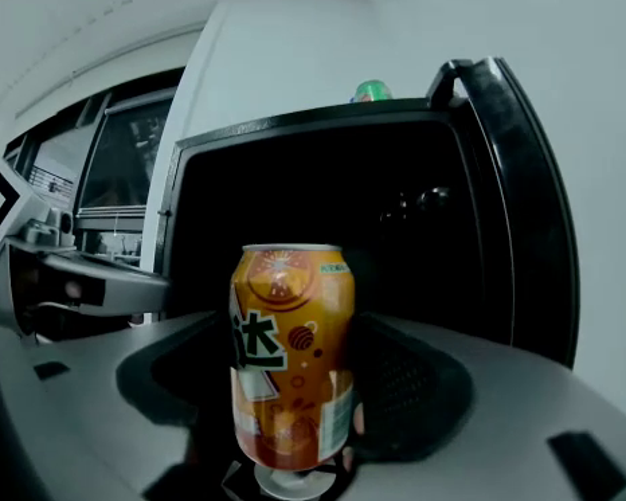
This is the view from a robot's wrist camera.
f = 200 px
Estimate the camera's range to the surface at (473, 165).
Answer: 6.0 inches.
Where along the depth axis is the surface at (293, 77), counting from the camera?
Answer: 24.5 inches.
What's the z-distance of the orange can at pixel (293, 360) from the camera?
Answer: 3.2 inches.
